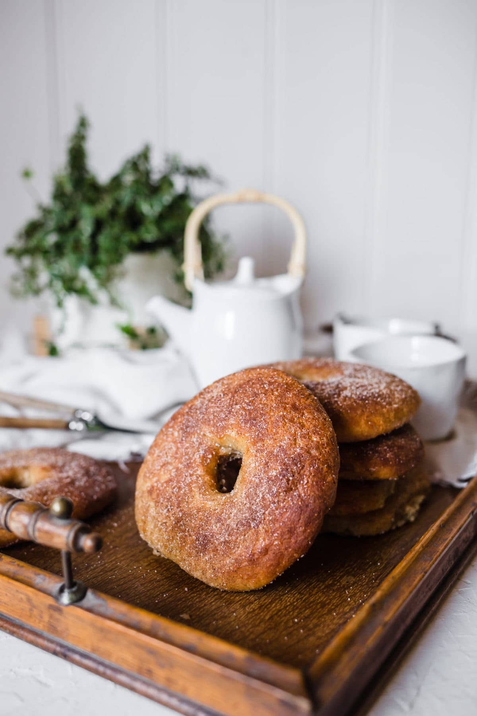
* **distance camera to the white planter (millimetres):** 891
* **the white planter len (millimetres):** 142
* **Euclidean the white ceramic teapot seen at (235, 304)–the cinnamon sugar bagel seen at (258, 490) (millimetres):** 246
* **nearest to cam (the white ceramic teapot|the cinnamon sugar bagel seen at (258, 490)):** cinnamon sugar bagel
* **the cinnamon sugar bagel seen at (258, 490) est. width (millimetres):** 107
